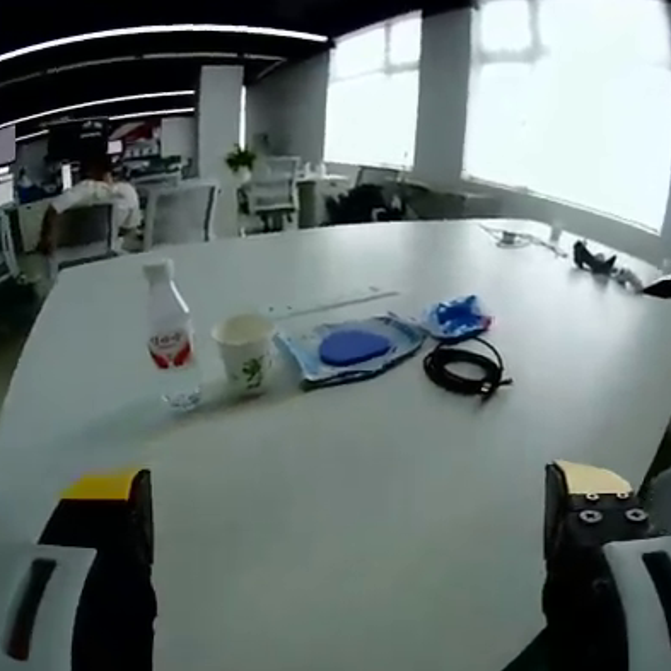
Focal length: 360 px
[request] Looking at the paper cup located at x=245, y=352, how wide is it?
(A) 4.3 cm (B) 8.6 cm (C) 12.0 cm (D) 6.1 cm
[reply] D
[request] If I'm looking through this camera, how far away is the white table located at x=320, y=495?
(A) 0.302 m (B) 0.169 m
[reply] A
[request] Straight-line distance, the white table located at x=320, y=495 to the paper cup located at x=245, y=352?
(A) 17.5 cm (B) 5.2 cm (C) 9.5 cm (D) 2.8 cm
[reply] A
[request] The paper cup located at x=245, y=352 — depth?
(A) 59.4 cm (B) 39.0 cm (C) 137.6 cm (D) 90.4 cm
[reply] B
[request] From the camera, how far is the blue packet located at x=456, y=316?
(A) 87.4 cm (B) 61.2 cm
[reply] B
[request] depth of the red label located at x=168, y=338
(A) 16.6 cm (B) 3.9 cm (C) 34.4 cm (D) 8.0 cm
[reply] C
